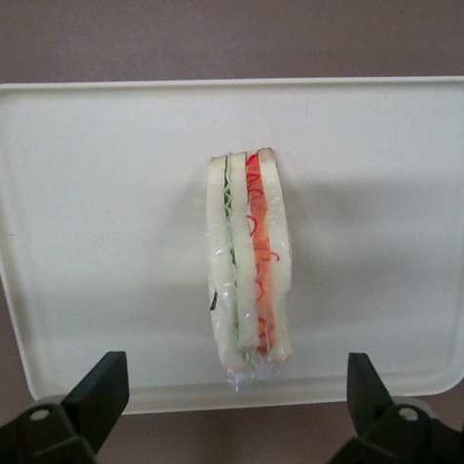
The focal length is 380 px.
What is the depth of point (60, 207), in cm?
27.3
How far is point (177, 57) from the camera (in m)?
0.251
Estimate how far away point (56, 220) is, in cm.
27.6
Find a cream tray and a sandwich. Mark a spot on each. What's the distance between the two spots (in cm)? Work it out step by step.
Cream tray: pixel (72, 193), depth ≈ 27.1 cm
Sandwich: pixel (247, 261), depth ≈ 22.3 cm
Gap in the image plane ≈ 13.8 cm
Depth gap = 27.1 - 22.3 = 4.8 cm
Total distance = sqrt(gap in the image plane^2 + depth gap^2) = sqrt(13.8^2 + 4.8^2) = 14.6 cm
